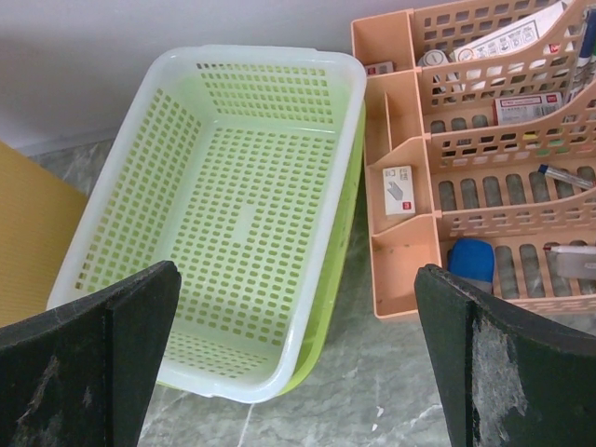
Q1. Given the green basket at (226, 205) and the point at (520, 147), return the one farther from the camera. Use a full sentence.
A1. Out of the green basket at (226, 205) and the point at (520, 147), the one further from the camera is the green basket at (226, 205).

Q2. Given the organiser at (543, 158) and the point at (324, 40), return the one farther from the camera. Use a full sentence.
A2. Out of the organiser at (543, 158) and the point at (324, 40), the one further from the camera is the point at (324, 40).

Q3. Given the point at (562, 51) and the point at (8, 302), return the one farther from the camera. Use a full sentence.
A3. Out of the point at (562, 51) and the point at (8, 302), the one further from the camera is the point at (8, 302).

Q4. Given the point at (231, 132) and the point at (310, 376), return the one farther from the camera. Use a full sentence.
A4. Out of the point at (231, 132) and the point at (310, 376), the one further from the camera is the point at (231, 132).

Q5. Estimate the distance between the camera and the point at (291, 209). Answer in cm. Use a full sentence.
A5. Relative to the camera, the point at (291, 209) sits at a depth of 48.4 centimeters.

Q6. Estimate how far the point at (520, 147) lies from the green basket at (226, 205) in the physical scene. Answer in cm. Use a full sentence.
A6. The vector from the green basket at (226, 205) to the point at (520, 147) has a length of 33.8 centimeters.

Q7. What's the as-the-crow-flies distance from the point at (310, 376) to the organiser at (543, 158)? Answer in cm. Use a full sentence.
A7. The point at (310, 376) and the organiser at (543, 158) sit about 34.0 centimeters from each other.

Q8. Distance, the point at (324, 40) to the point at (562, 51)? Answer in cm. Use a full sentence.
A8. A string stretched from the point at (324, 40) to the point at (562, 51) would measure 25.6 centimeters.

